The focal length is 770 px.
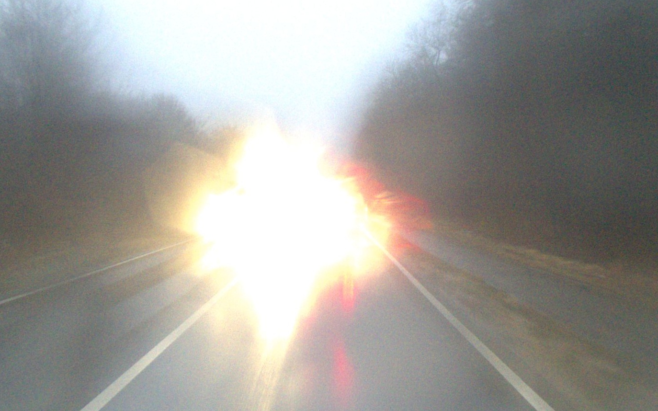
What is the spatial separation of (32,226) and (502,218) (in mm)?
25478

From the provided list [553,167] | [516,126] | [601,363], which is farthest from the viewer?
[516,126]

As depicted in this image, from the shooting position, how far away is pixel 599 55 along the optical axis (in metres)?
27.2

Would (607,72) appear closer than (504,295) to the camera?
No

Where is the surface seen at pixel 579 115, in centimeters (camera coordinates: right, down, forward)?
(1011, -348, 3103)

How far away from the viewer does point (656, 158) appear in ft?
74.6

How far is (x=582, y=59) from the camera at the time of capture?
28.6m

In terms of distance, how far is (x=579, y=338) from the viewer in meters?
8.81

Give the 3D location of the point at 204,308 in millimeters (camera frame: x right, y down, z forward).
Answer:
(-1697, 1340, 10642)

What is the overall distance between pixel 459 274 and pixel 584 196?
57.6ft

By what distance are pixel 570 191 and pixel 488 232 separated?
13723mm

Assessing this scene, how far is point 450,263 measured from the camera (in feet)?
56.0

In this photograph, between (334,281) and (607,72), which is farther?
(607,72)

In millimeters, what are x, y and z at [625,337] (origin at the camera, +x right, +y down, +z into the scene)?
(3277, 1397, 8519)

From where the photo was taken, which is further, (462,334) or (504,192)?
(504,192)

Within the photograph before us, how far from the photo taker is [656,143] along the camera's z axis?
23.1 metres

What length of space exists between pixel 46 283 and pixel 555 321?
33.9ft

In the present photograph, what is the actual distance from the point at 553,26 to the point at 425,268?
12.1 metres

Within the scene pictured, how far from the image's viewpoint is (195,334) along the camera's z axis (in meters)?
9.23

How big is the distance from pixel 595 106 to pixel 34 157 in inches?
951

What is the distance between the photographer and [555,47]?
28.8 metres

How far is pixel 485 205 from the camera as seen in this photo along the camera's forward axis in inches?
1869

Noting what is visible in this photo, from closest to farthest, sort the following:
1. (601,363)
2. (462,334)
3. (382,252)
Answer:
(601,363)
(462,334)
(382,252)
